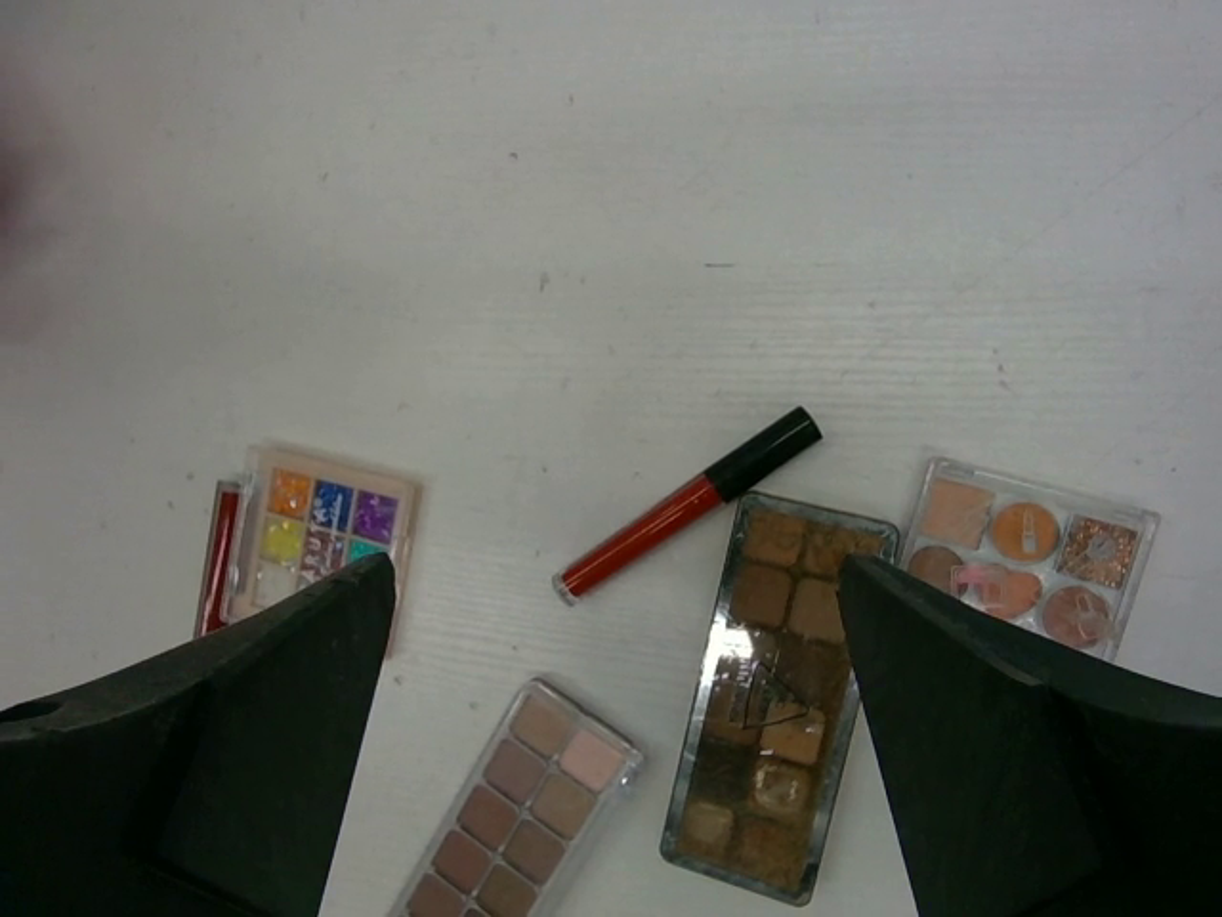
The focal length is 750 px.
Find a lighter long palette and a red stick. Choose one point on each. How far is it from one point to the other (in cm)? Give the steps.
Lighter long palette: at (520, 805), depth ≈ 27.0 cm
Red stick: at (686, 505), depth ≈ 25.0 cm
Difference in the image plane ≈ 12.4 cm
Depth difference = 27.0 − 25.0 = 2.0 cm
Straight-line distance = √(difference in the image plane² + depth difference²) = √(12.4² + 2.0²) = 12.6 cm
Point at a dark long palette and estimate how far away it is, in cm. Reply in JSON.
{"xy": [781, 698], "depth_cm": 24.7}
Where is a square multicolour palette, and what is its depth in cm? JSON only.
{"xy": [319, 530], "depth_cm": 28.9}
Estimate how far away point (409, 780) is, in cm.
28.5
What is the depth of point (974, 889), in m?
0.094
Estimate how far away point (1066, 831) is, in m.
0.074
